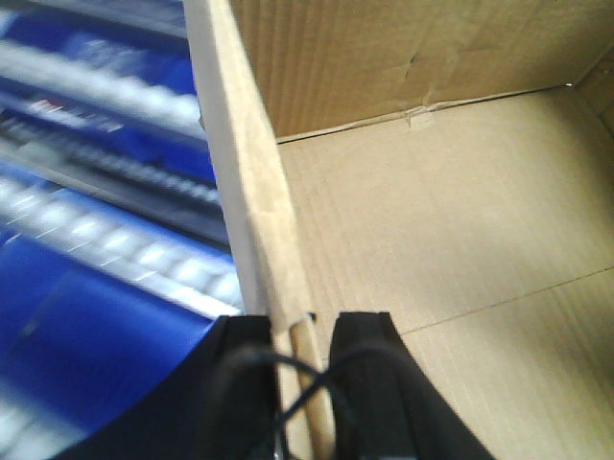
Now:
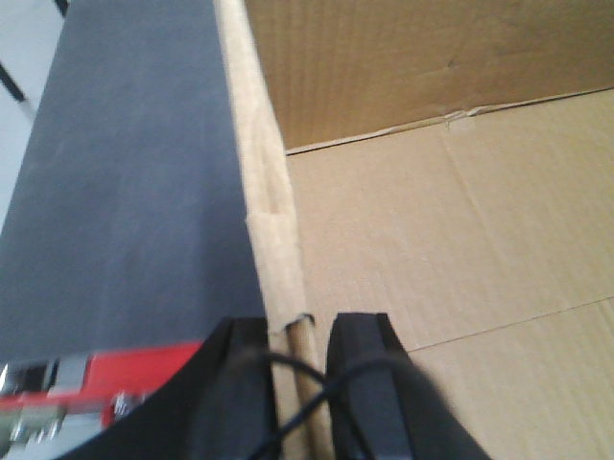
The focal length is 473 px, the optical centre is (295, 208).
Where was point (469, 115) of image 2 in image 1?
[429, 110]
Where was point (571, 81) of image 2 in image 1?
[522, 81]
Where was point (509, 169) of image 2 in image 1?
[467, 165]
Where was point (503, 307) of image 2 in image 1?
[465, 299]
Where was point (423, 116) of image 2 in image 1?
[386, 114]
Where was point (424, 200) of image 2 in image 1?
[389, 198]
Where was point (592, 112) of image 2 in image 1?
[540, 110]
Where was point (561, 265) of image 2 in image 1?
[516, 258]
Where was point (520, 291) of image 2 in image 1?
[480, 284]
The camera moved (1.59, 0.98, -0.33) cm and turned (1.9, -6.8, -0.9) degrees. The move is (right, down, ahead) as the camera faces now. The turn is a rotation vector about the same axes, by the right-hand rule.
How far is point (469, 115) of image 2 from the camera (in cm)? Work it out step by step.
In image 1: (429, 110)
Lens distortion: small
Without the rotation = (429, 110) rotated by (-1.9, 6.8, 0.9) degrees = (492, 125)
Shift in x = 492 − 469 = 23 px
Pixels from centre = 492 − 295 = 197 px
Depth = (focal length × move right − pixels from centre × move ahead) ÷ shift = (473 × 1.59 − 197 × (-0.33)) ÷ 23 = (752.07 − (-65.01)) ÷ 23 = 817.08 ÷ 23 = 35.5 cm
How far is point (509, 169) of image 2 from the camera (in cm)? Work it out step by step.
In image 1: (467, 165)
Lens distortion: small
Without the rotation = (467, 165) rotated by (-1.9, 6.8, 0.9) degrees = (534, 182)
Shift in x = 534 − 509 = 25 px
Pixels from centre = 534 − 295 = 239 px
Depth = (focal length × move right − pixels from centre × move ahead) ÷ shift = (473 × 1.59 − 239 × (-0.33)) ÷ 25 = (752.07 − (-78.87)) ÷ 25 = 830.94 ÷ 25 = 33.2 cm
